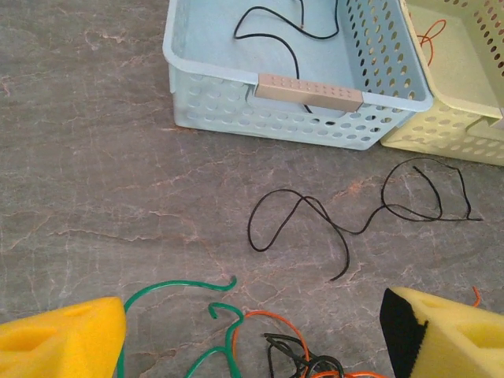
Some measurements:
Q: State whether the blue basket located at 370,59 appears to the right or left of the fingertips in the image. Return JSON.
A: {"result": "right"}
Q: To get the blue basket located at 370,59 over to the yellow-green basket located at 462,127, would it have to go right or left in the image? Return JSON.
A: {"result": "right"}
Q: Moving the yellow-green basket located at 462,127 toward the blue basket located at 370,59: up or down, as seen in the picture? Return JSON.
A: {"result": "up"}
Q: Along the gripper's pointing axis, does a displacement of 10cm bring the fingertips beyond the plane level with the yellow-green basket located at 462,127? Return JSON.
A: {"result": false}
